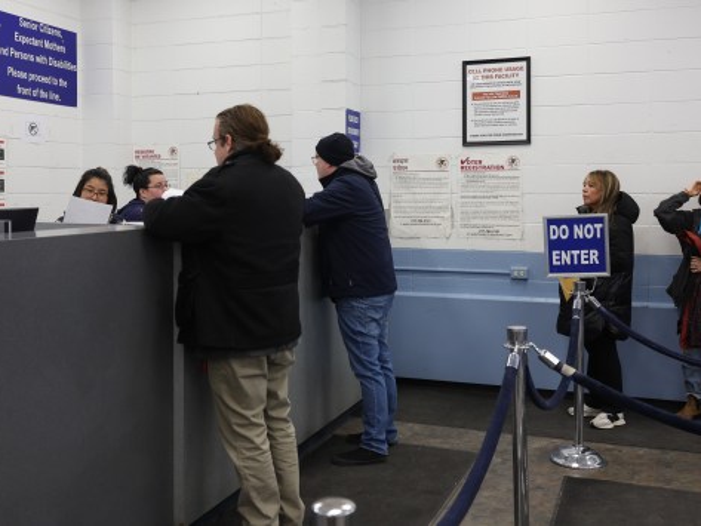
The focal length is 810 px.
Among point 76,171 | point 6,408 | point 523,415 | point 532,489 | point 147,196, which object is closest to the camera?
point 6,408

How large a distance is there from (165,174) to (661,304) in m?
3.51

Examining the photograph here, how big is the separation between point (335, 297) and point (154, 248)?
1318 millimetres

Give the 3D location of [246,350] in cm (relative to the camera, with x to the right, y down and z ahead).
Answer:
(-35, 30, 271)

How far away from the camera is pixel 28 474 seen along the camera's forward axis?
83.2 inches

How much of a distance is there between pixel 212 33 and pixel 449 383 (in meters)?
3.01

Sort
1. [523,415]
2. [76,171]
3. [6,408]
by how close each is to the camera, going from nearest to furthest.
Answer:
[6,408], [523,415], [76,171]

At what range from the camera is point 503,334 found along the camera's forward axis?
17.3ft

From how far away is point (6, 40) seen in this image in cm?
511

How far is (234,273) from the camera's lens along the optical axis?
105 inches

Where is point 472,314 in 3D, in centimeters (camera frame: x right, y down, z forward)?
(79, 34, 533)

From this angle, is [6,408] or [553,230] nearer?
[6,408]

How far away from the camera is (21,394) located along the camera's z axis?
6.85 feet

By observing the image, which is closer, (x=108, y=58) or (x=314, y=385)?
(x=314, y=385)

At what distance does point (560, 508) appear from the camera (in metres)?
3.45

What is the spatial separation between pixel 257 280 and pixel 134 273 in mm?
407

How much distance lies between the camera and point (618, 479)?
382cm

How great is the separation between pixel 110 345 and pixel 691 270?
11.3ft

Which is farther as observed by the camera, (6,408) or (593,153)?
(593,153)

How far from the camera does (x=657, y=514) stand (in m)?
3.40

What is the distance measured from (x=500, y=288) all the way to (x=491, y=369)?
54cm

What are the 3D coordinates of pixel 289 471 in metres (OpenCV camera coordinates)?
(-0.22, 0.77, 2.96)

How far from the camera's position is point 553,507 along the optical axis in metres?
3.47
